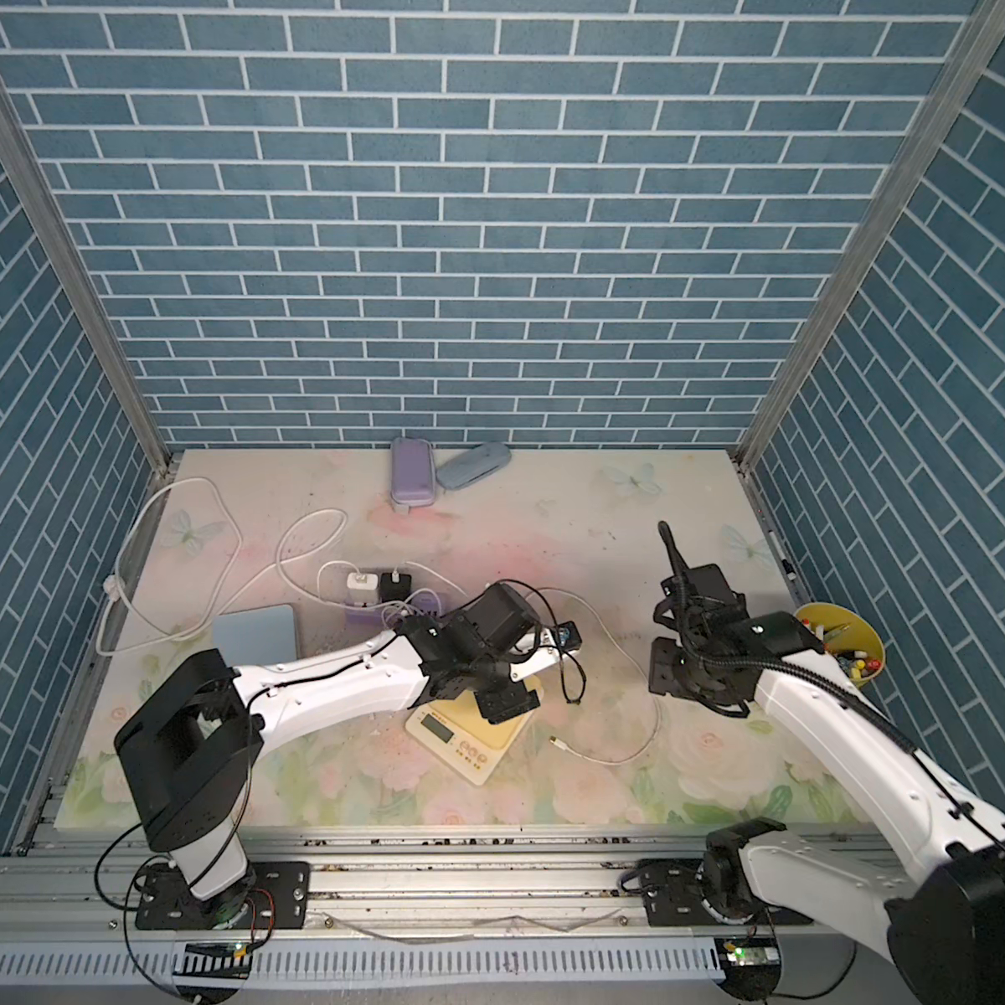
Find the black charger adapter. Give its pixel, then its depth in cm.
(391, 591), 95.0 cm
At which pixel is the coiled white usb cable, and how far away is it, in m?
(358, 574), 0.923 m
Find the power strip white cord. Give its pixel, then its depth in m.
(224, 597), 1.017 m
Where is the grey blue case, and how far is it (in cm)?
(482, 461), 119.8 cm
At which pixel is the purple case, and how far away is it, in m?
(413, 474), 1.176 m
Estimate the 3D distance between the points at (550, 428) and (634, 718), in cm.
56.9
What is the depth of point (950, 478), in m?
0.79
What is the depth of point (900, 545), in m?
0.87
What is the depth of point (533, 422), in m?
1.21
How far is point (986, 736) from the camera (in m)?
0.74
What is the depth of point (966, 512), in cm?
77.0
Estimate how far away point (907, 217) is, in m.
0.86
